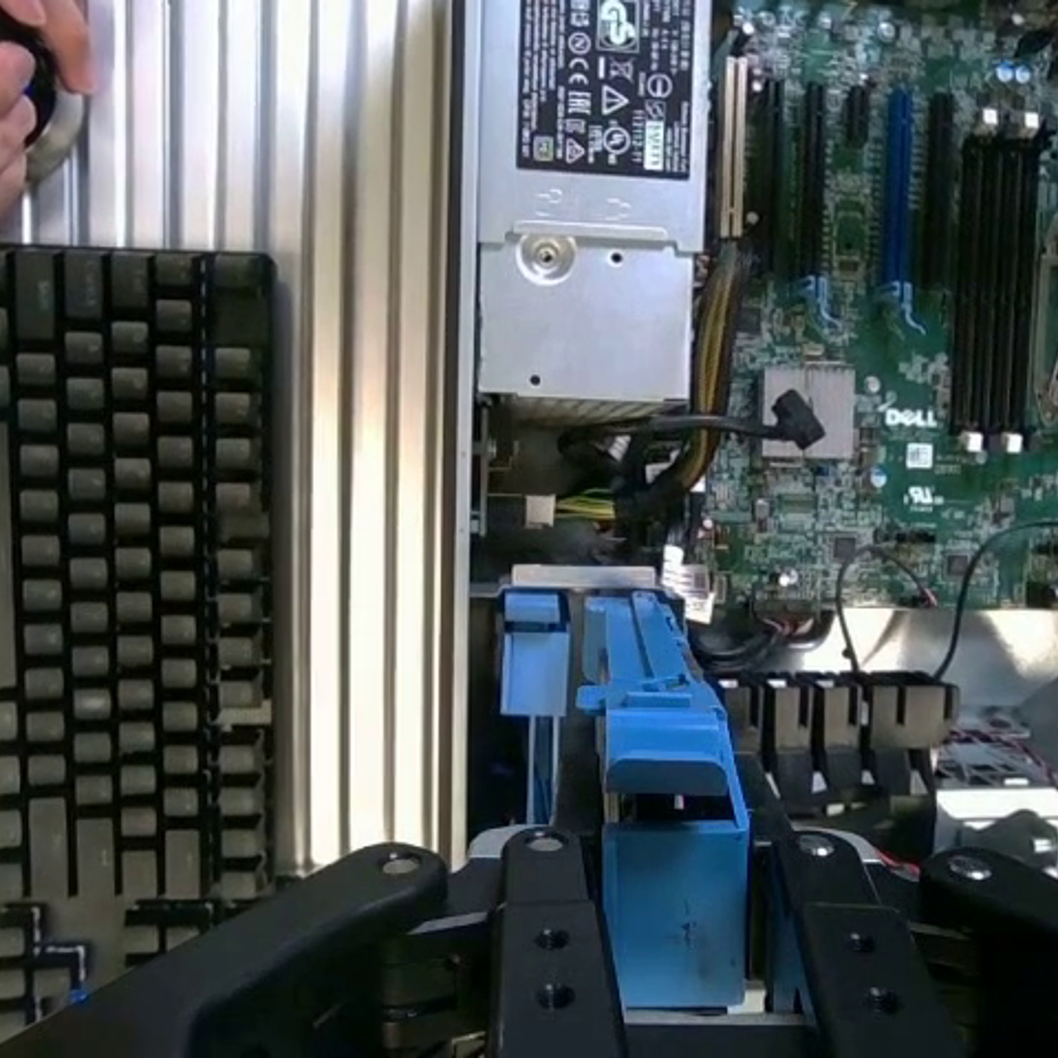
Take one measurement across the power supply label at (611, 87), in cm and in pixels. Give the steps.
Actual span ≈ 4.9 cm
Edge pixels: (521, 85), (690, 90)
Span in the image = √((690 - 521)² + (90 - 85)²) = 169 px
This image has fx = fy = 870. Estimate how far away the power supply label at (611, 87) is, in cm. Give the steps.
Distance from the camera = focal length × actual span / span in the image = 870 × 4.9 / 169 = 25.2 cm
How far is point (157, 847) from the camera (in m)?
0.389
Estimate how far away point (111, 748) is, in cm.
37.9
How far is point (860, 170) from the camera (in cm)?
41.1
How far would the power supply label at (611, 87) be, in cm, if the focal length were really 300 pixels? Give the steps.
Distance from the camera = focal length × actual span / span in the image = 300 × 4.9 / 169 = 8.7 cm
